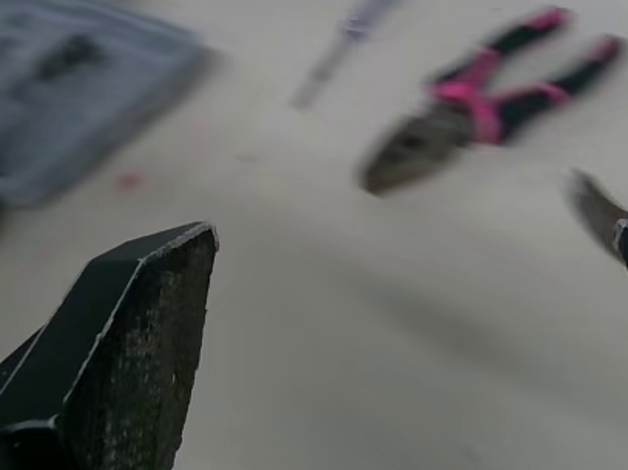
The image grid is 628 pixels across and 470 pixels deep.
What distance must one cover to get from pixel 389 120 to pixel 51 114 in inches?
5.99

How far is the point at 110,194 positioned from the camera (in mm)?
255

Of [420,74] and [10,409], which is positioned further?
[420,74]

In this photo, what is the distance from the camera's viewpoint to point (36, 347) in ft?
0.211

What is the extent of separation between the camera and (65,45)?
0.311m

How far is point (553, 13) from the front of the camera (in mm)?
304

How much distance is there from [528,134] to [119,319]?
0.226 m

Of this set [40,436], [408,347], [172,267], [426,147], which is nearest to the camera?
[40,436]

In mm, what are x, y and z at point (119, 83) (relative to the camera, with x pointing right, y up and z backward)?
(-91, 72, -289)

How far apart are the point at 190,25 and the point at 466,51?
150mm

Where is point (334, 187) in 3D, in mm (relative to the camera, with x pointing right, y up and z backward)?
(8, 20, -248)

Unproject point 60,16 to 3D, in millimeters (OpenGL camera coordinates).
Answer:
(-134, 117, -324)

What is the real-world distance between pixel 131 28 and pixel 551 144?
0.702ft

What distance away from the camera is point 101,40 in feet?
1.018

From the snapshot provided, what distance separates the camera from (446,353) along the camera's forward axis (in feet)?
0.622

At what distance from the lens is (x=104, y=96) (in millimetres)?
284

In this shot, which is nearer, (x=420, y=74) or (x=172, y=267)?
(x=172, y=267)

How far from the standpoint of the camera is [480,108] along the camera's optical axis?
0.250m

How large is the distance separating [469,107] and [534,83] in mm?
47

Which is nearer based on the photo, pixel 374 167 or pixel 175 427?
pixel 175 427

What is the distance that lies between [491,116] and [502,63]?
46mm

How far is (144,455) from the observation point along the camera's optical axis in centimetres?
7.3

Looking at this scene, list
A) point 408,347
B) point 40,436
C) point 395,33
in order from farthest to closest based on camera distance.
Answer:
point 395,33 > point 408,347 > point 40,436
